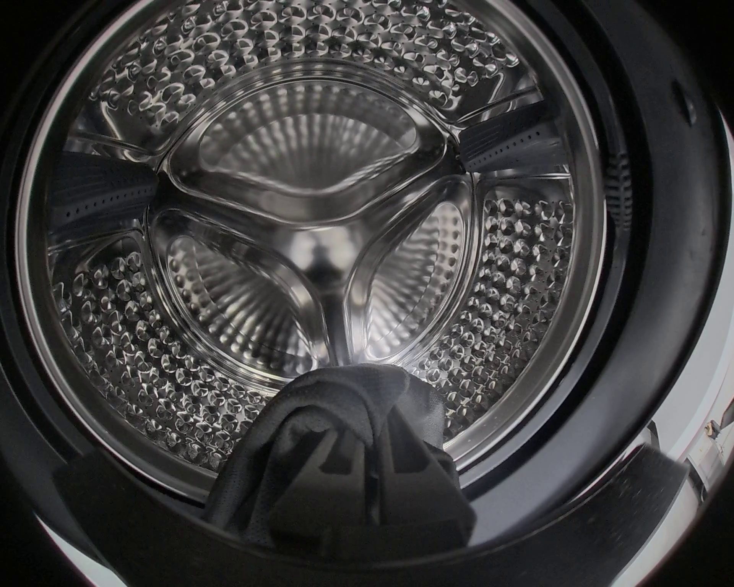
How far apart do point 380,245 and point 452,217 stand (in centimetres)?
13.5

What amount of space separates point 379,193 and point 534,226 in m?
0.195

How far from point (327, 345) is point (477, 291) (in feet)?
0.836

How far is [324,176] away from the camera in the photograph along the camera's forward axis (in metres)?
0.209

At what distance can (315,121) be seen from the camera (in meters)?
0.190

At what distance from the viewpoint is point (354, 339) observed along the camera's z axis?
310 mm

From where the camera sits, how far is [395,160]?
8.82 inches

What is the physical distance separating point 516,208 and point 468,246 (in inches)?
4.10

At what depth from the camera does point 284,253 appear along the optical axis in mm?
227

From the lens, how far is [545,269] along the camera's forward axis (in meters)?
0.184

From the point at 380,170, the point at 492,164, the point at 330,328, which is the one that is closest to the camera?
the point at 492,164

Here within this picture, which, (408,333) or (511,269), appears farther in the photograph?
(408,333)

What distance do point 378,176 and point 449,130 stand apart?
4.91 inches

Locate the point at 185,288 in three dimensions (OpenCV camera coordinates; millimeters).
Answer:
(-251, -6, 215)

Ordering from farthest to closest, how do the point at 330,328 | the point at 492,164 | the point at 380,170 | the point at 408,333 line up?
the point at 408,333 → the point at 330,328 → the point at 380,170 → the point at 492,164

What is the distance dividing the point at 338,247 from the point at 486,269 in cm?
22.3

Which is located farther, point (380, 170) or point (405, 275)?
point (405, 275)

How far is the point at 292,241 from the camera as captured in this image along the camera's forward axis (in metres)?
0.222

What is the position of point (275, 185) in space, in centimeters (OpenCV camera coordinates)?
(-10.6, -12.4, 19.8)

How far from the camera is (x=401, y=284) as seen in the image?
31.9 centimetres

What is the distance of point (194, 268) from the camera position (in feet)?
0.706

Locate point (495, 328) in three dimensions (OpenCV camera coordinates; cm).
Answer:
(18.2, 5.0, 24.8)

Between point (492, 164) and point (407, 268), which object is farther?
point (407, 268)
